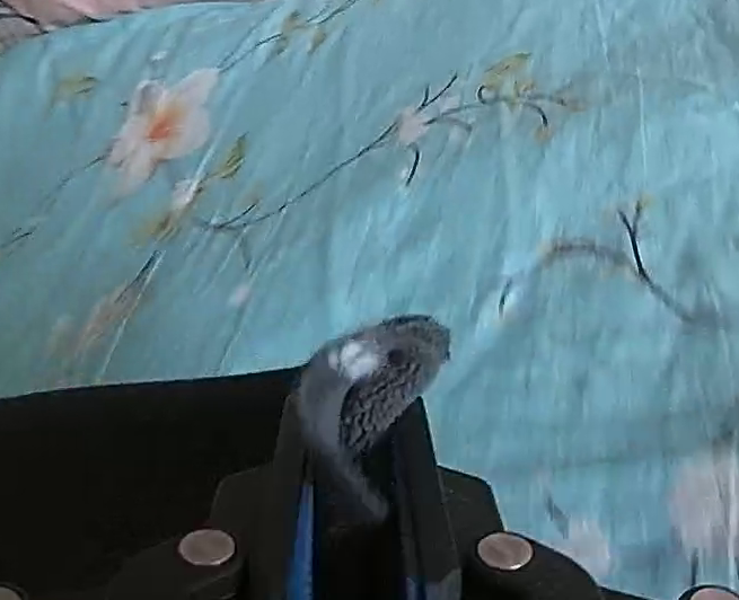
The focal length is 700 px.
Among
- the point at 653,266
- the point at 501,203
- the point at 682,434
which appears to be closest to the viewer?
the point at 682,434

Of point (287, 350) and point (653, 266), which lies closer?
point (653, 266)

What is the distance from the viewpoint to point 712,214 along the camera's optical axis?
20.6cm

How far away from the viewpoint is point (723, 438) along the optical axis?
0.162m

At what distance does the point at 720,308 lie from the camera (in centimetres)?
18.5

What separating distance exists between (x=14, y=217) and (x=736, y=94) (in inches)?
18.74

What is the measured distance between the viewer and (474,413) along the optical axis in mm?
208

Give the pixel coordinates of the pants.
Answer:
[18, 464]

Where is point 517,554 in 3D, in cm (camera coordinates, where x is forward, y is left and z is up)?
(7.9, -1.8, -3.1)

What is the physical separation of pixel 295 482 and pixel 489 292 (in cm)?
15.4

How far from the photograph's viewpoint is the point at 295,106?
37.1 cm

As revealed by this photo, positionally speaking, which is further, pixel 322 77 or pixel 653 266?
pixel 322 77

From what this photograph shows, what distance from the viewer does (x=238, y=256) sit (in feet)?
1.031

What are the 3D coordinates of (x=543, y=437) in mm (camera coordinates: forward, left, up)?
(191, -49, -39)

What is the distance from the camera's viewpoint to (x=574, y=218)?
23.5cm

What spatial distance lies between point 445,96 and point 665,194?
0.424ft

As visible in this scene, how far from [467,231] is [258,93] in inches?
8.02

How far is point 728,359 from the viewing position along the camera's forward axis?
0.574 ft
